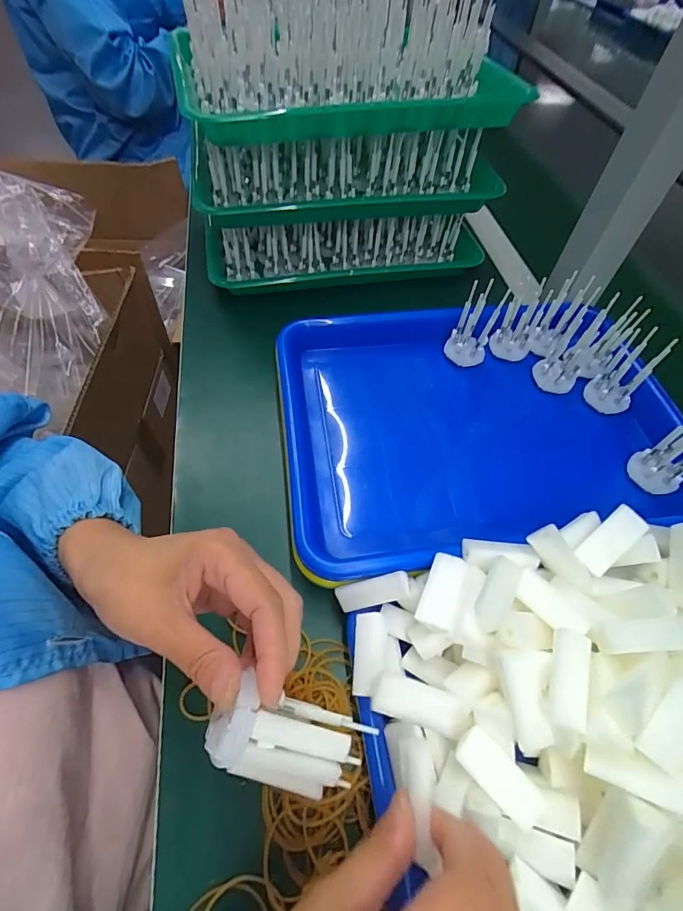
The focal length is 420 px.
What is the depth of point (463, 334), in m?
0.380
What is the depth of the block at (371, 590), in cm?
27.0
